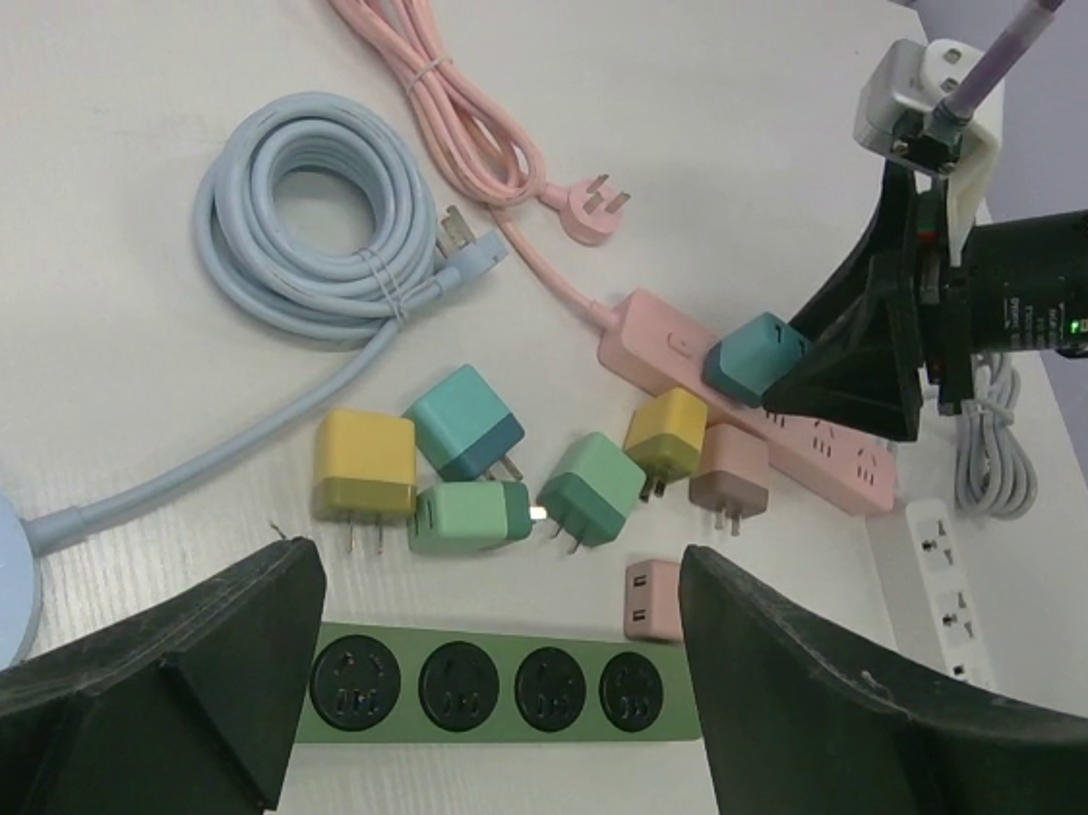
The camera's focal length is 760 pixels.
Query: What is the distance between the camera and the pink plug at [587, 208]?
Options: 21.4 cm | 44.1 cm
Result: 44.1 cm
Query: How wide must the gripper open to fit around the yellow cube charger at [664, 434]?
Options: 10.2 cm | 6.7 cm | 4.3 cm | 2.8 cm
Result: 4.3 cm
